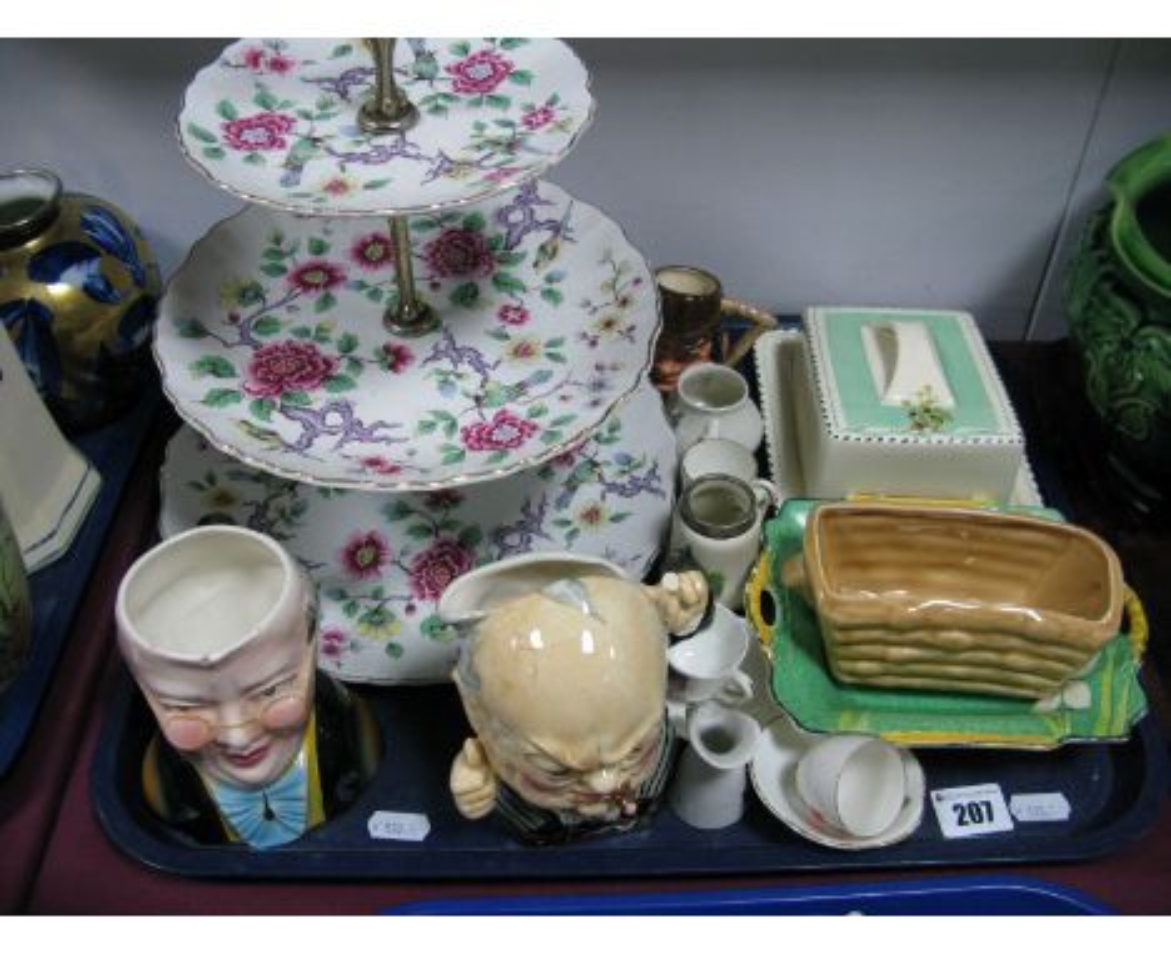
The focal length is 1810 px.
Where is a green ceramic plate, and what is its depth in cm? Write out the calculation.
Position in the image: (924, 709)
Endpoints: (754, 624), (1124, 734)
Size in pixels = sqrt((1124 - 754)^2 + (734 - 624)^2) = 386 px
Actual size ≈ 17.9 cm
Distance from the camera = focal length * actual size / size in pixels = 1810 * 17.9 / 386 = 83.9 cm
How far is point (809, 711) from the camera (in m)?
0.83
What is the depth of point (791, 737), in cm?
85.4
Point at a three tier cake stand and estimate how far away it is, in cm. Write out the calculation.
Position in the image: (406, 331)
Endpoints: (361, 41), (446, 671)
Size in pixels = sqrt((446 - 361)^2 + (671 - 41)^2) = 636 px
Actual size ≈ 29.8 cm
Distance from the camera = focal length * actual size / size in pixels = 1810 * 29.8 / 636 = 84.8 cm
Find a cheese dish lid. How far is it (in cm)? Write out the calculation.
Position in the image: (907, 376)
Endpoints: (806, 346), (1014, 414)
Size in pixels = sqrt((1014 - 806)^2 + (414 - 346)^2) = 219 px
Actual size ≈ 11.2 cm
Distance from the camera = focal length * actual size / size in pixels = 1810 * 11.2 / 219 = 92.6 cm
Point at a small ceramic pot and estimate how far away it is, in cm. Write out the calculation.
Position in the image: (724, 531)
Endpoints: (719, 476), (731, 609)
Size in pixels = sqrt((731 - 719)^2 + (609 - 476)^2) = 134 px
Actual size ≈ 6.5 cm
Distance from the camera = focal length * actual size / size in pixels = 1810 * 6.5 / 134 = 87.8 cm
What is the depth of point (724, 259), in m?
1.05
